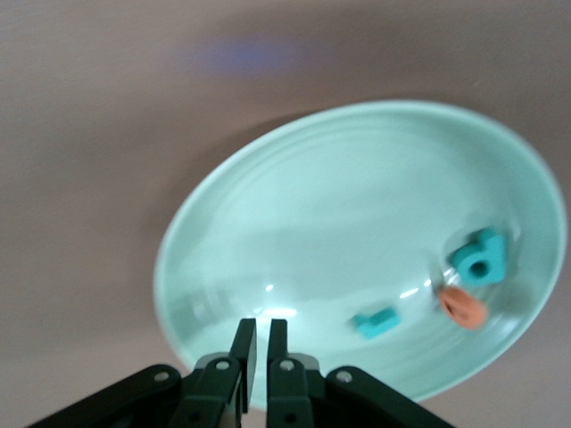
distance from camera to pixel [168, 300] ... 0.168 metres.
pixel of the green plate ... [357, 206]
